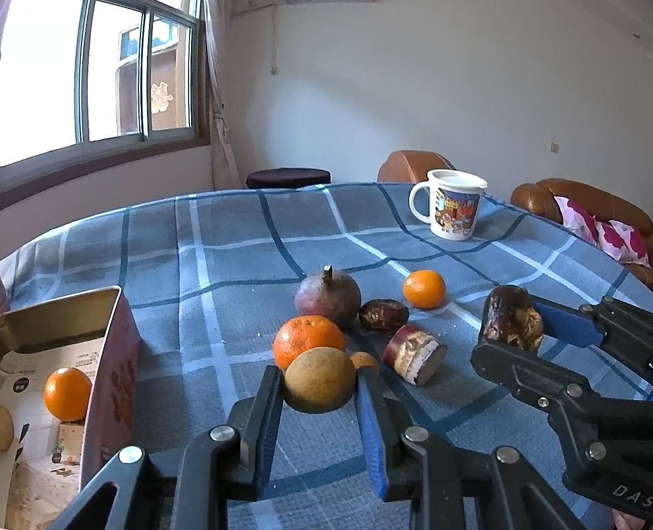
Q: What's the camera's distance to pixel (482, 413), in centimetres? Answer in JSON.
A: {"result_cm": 16.2}
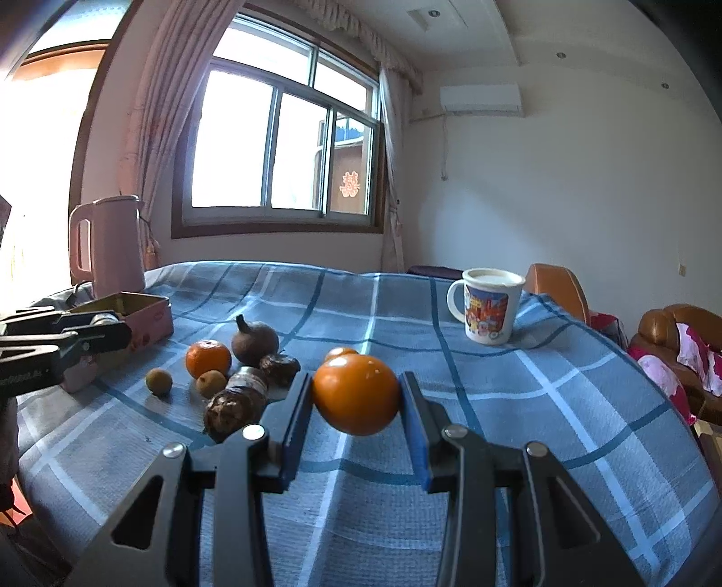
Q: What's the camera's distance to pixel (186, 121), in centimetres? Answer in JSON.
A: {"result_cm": 94.6}
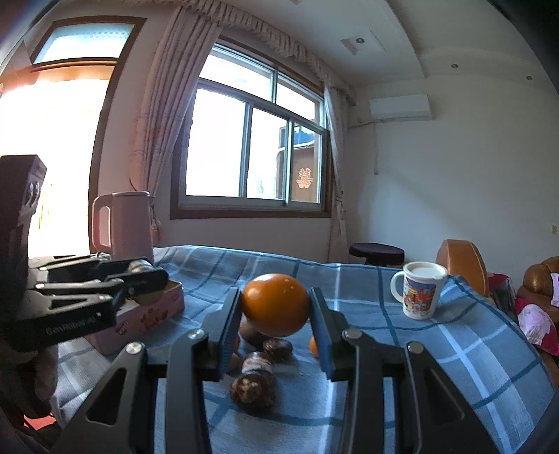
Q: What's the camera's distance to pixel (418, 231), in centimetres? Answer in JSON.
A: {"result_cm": 203.7}
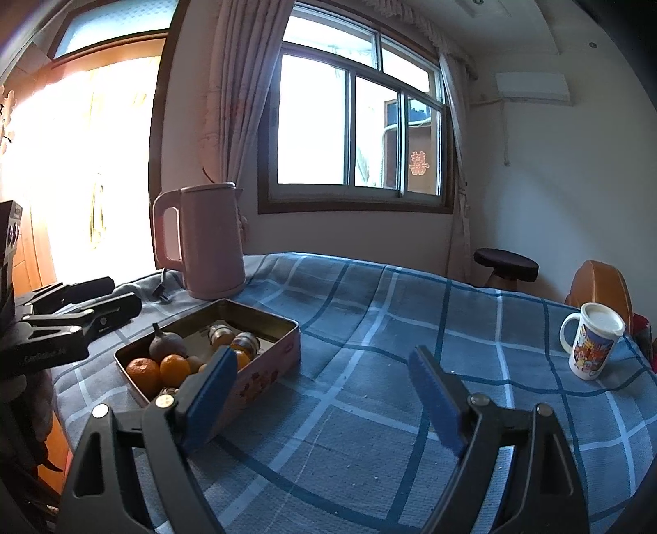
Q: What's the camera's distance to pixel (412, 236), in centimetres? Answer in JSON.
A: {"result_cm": 193.6}
